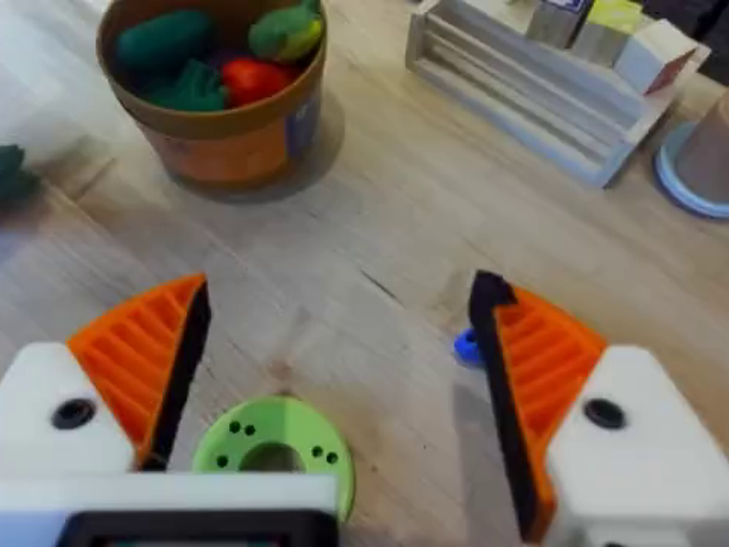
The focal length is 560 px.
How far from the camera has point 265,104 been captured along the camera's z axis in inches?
12.07

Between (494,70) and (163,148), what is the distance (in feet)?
0.82

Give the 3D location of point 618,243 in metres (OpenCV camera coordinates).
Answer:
(0.174, -0.021, 0.395)

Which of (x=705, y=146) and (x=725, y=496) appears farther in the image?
(x=705, y=146)

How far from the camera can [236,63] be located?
361 mm

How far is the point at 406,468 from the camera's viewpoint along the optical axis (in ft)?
1.07

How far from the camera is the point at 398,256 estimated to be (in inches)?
15.02

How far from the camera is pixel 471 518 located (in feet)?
1.04

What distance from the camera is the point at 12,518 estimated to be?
3.72 inches

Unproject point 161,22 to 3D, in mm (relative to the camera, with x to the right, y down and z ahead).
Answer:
(-130, -162, 347)

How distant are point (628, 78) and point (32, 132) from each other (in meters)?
0.43

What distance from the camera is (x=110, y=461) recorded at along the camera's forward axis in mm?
105

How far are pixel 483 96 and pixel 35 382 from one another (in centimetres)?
38.5

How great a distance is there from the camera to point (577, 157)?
41.0 cm

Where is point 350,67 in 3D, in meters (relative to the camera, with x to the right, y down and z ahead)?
(-0.012, -0.168, 0.451)

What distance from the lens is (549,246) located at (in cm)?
39.1

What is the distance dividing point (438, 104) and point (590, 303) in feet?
0.62

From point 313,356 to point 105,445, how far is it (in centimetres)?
24.1

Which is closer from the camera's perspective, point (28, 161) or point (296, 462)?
point (296, 462)

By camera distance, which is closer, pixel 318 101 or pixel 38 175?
pixel 318 101

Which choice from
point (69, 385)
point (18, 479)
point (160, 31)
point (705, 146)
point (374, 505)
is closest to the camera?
point (18, 479)

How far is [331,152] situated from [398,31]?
0.14m

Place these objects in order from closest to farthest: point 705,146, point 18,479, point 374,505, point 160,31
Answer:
point 18,479 < point 374,505 < point 160,31 < point 705,146
